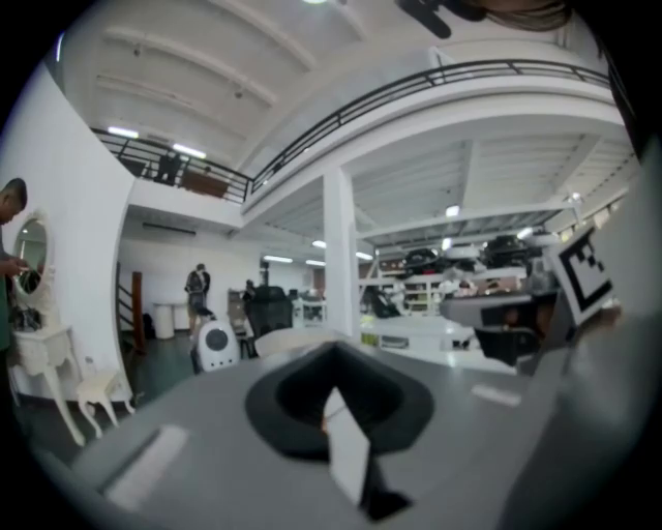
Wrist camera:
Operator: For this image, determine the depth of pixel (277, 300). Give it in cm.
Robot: 155 cm from the camera.
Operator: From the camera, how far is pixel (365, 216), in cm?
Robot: Close to 305 cm.
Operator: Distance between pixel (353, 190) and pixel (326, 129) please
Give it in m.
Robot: roughly 1.11 m
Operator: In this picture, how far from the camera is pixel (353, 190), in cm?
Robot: Pixel (353, 190) sits about 231 cm away.
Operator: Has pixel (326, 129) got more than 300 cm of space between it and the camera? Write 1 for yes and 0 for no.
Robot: 0
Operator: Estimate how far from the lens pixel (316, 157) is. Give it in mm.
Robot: About 1639 mm from the camera.
